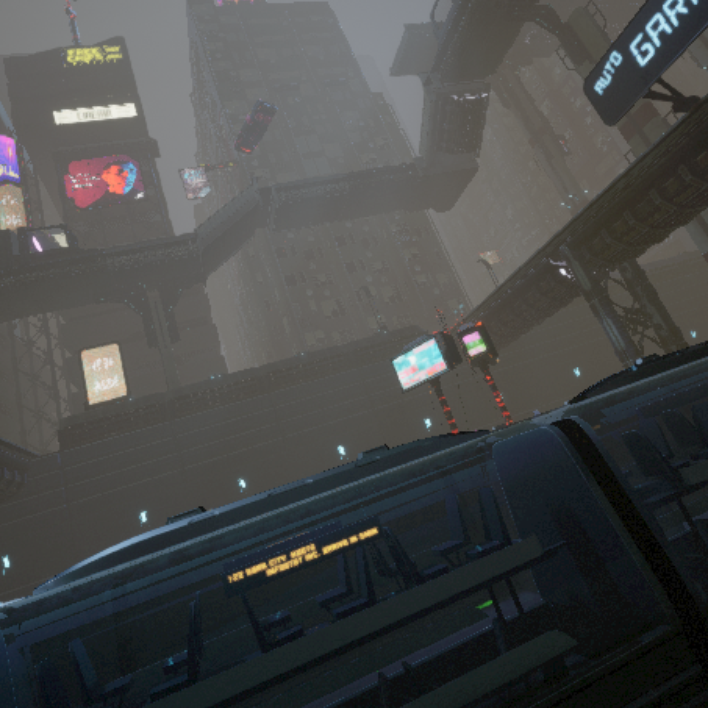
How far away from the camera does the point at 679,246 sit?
63544mm

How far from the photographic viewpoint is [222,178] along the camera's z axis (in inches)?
2242

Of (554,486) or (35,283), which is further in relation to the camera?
(35,283)

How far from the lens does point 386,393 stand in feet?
108

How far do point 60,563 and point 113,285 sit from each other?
58.1 feet

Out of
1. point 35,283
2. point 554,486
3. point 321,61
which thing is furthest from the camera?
point 321,61

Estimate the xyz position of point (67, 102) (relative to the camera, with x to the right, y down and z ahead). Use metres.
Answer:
(-28.57, -25.15, 46.54)

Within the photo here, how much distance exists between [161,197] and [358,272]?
20.5 metres

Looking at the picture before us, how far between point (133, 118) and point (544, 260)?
43277 millimetres

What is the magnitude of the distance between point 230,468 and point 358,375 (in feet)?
31.9

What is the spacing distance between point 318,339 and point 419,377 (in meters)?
24.1

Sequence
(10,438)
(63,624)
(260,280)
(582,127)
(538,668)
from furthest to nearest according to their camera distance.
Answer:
(582,127) > (260,280) > (10,438) > (63,624) > (538,668)

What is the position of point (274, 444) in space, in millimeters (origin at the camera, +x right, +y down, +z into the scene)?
(-4824, 5269, 30195)

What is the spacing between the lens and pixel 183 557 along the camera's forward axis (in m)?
27.2

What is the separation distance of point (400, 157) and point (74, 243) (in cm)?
3612

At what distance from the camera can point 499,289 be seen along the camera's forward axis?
27598 mm

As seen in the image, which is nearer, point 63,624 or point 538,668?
point 538,668

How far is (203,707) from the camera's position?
5.31 metres

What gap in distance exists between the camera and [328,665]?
11.5 m

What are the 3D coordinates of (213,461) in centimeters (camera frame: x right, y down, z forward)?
(-816, 608, 2907)

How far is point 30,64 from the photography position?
47008 millimetres

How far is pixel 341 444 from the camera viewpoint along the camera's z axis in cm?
3134

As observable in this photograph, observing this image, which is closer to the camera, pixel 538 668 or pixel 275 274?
pixel 538 668
